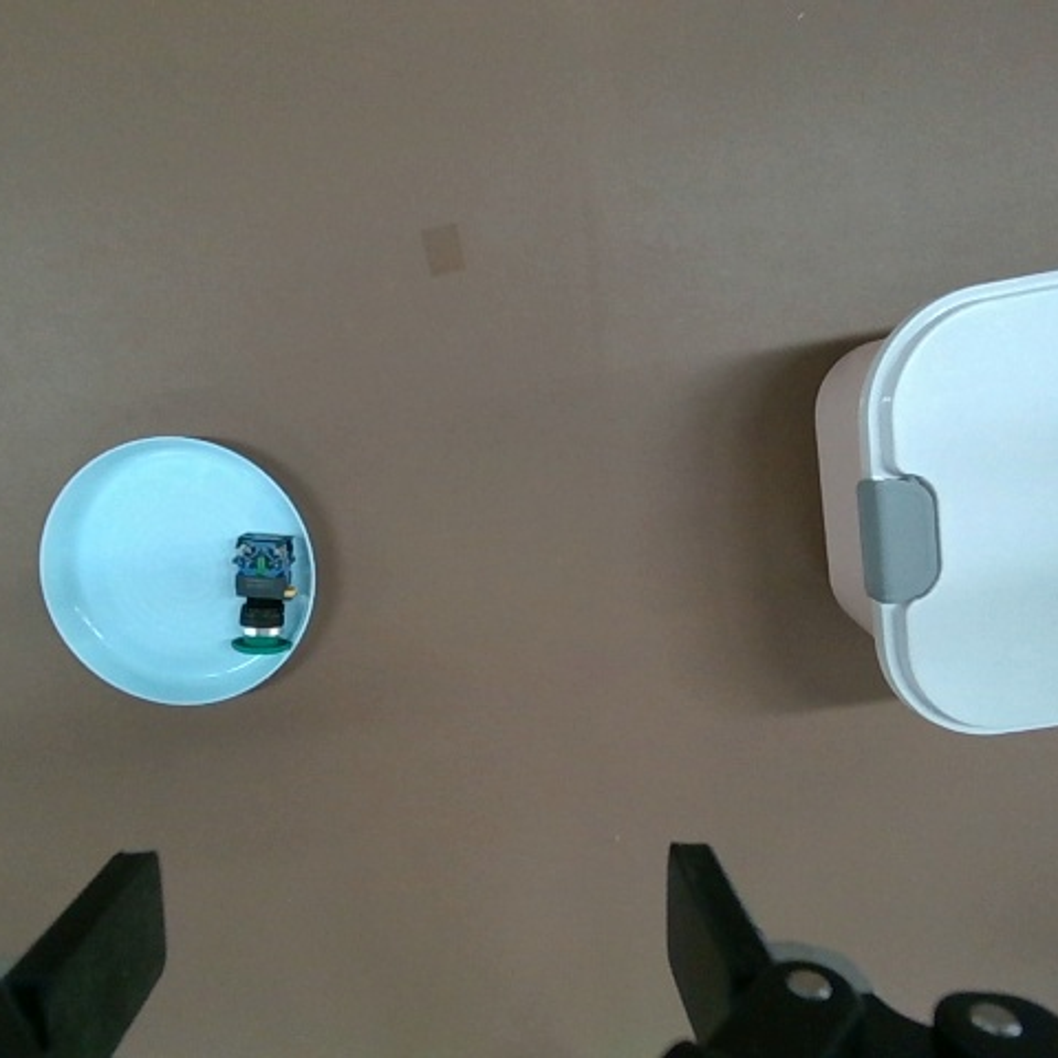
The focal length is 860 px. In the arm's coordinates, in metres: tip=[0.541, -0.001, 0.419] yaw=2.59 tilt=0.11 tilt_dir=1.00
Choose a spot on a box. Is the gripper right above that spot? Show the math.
Box: at (1019, 662)
Where the gripper would land: (460, 509)
Gap right in the image ≈ 0.296 m
Gap up in the image ≈ -0.062 m
Image right, in the arm's axes = (cos(yaw), sin(yaw)) = (cos(2.59), sin(2.59)) = (-0.852, 0.524)
Image up, in the arm's axes = (-sin(yaw), cos(yaw)) = (-0.524, -0.852)
Move = gap right * image right + gap up * image up = 0.296 * (-0.852, 0.524) + (-0.062) * (-0.524, -0.852) = (-0.220, 0.208) m
Target = tip + move = (0.541, -0.001) + (-0.220, 0.208) = (0.321, 0.207) m
Length of the move = sqrt((-0.220)^2 + 0.208^2) = 0.303 m
Lined up (within 0.02 m)? 0.303 >= 0.02, so no
